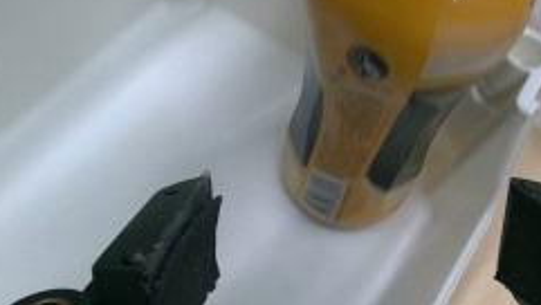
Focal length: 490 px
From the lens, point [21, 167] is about 231mm away.
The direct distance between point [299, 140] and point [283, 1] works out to 86mm.
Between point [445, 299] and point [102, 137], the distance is 170mm.
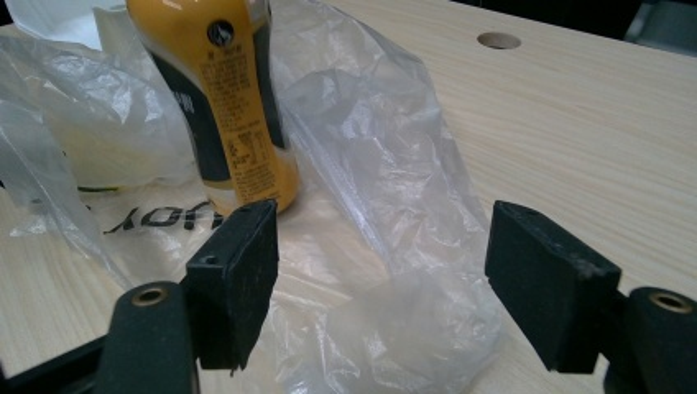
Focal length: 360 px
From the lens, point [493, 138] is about 288mm away.
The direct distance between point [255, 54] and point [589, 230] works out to 218mm.
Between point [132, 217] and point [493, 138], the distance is 273mm.
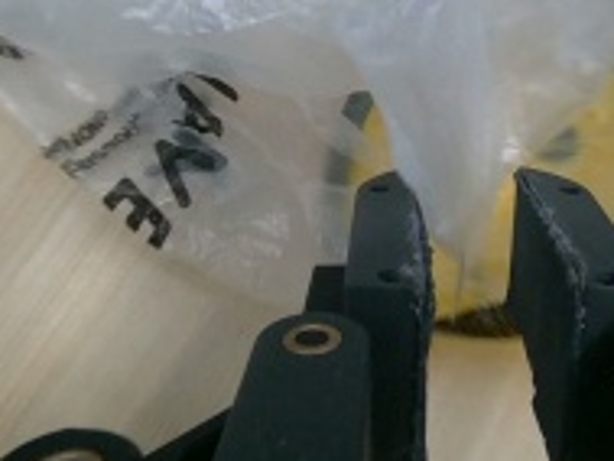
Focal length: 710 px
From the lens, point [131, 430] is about 145mm away.
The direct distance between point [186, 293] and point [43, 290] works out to 31mm.
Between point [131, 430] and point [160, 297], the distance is 26mm.
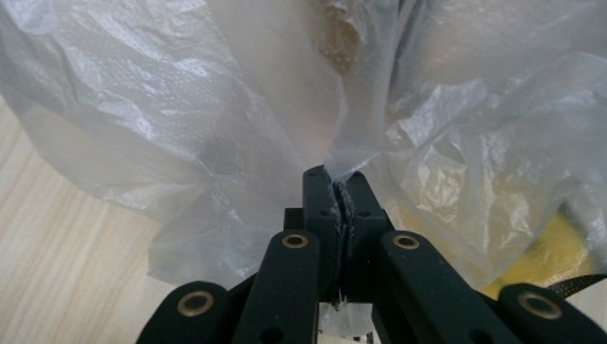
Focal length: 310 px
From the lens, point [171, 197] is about 181mm away.
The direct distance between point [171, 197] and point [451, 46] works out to 187mm.
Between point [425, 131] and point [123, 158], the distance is 176mm.
